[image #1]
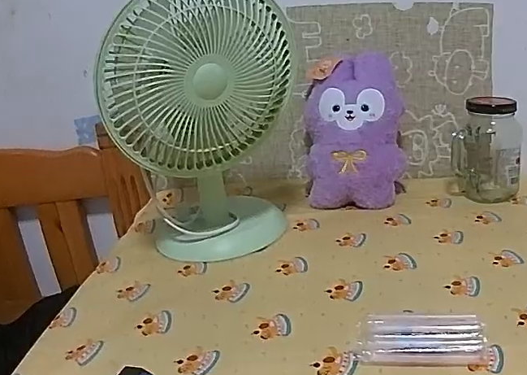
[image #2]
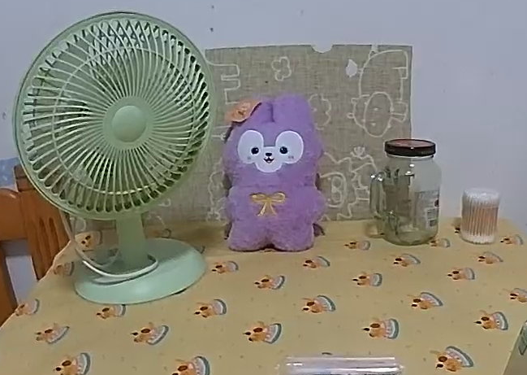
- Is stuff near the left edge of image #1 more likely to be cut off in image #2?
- yes
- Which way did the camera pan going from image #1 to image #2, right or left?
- right
